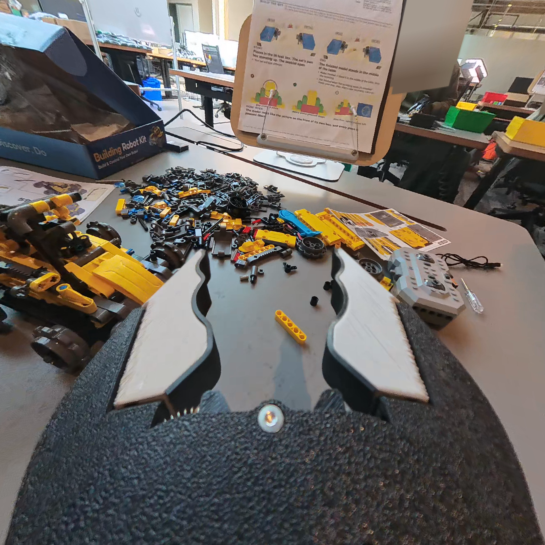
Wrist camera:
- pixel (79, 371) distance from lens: 16.9 centimetres
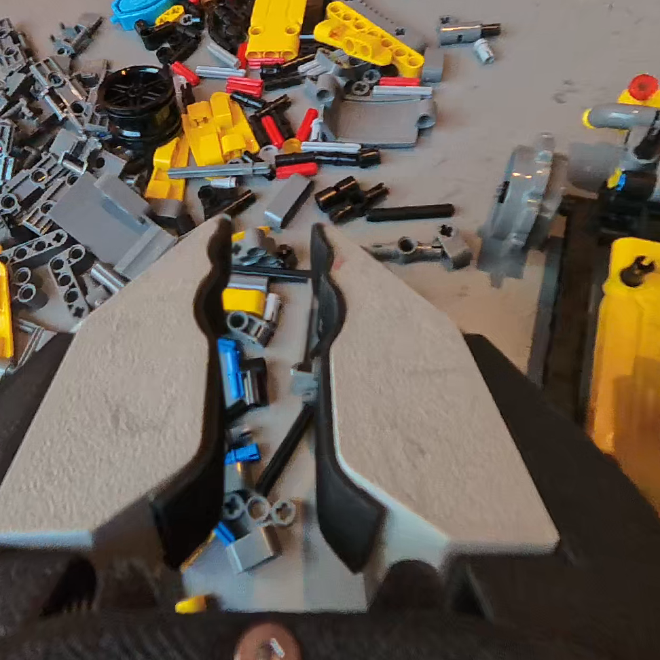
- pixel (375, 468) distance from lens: 7.5 centimetres
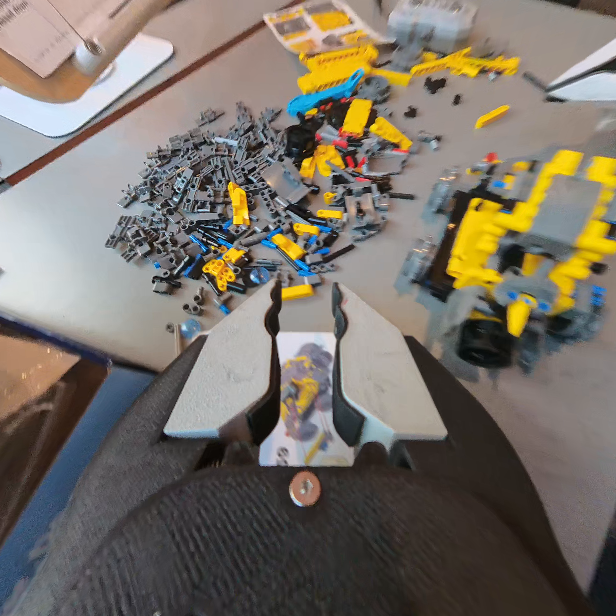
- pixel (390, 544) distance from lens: 4.3 centimetres
